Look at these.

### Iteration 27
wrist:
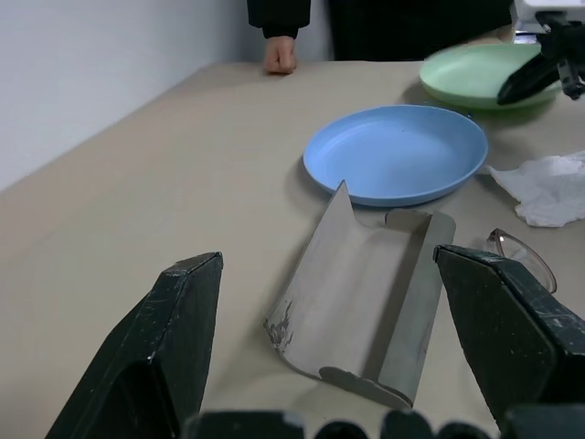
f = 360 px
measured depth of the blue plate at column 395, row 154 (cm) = 39.8

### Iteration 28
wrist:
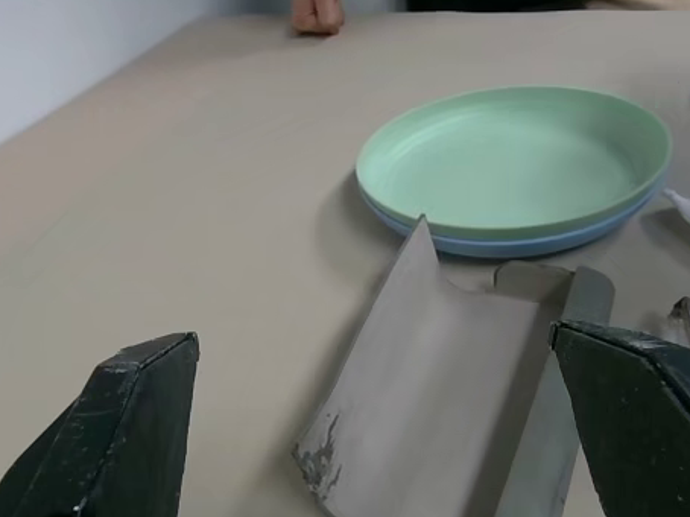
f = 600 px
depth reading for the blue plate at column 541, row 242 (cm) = 32.1
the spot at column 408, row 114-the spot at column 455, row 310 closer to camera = spot at column 455, row 310

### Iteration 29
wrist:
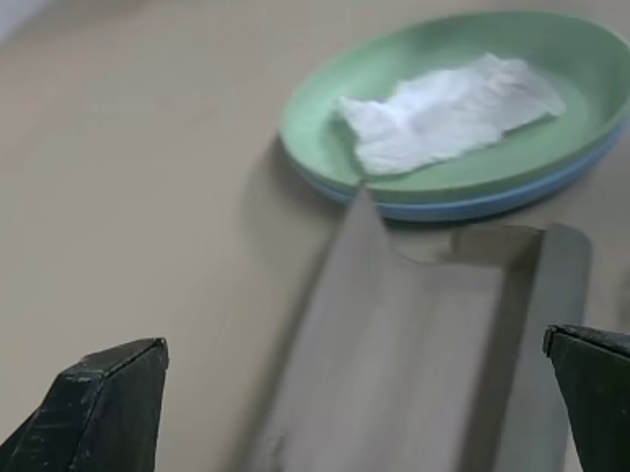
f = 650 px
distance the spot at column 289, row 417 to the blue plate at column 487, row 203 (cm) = 13.9
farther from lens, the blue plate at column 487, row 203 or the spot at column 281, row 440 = blue plate at column 487, row 203

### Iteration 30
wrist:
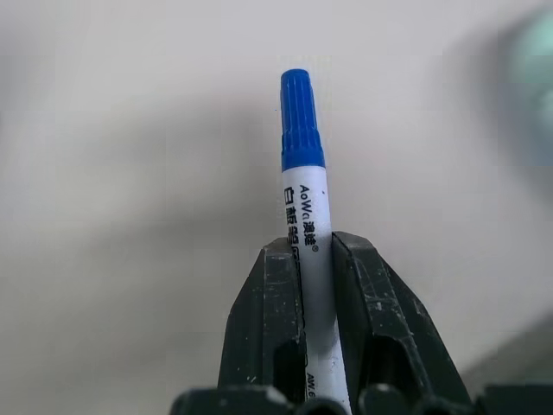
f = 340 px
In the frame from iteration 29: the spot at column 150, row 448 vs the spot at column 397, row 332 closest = spot at column 150, row 448
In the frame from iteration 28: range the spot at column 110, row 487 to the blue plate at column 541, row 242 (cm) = 29.2
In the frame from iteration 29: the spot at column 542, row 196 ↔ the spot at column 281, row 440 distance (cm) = 17.4
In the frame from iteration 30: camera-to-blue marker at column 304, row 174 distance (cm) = 9.8
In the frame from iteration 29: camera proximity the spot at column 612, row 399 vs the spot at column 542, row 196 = spot at column 612, row 399
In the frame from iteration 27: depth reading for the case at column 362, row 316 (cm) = 25.2
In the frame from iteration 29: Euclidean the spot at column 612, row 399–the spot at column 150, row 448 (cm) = 6.5
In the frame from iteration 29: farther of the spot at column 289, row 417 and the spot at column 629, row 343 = spot at column 289, row 417
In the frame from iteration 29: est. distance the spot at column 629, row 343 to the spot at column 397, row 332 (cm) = 18.2
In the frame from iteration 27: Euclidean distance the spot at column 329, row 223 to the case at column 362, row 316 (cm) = 7.9
